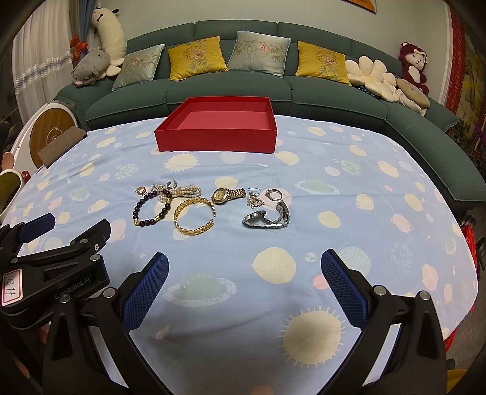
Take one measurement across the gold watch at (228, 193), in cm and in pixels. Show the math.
True size ≈ 4.9 cm
Edges: (211, 199), (244, 189)
Apparent size = sqrt((244 - 211)^2 + (199 - 189)^2) = 34 px
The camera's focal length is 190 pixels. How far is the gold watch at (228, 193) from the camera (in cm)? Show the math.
Distance = focal length * true size / apparent size = 190 * 4.9 / 34 = 27.4 cm
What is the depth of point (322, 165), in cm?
32.9
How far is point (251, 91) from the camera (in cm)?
89.1
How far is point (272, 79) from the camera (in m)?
0.96
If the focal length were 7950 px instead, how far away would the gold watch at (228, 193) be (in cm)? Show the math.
Distance = focal length * true size / apparent size = 7950 * 4.9 / 34 = 1145.7 cm
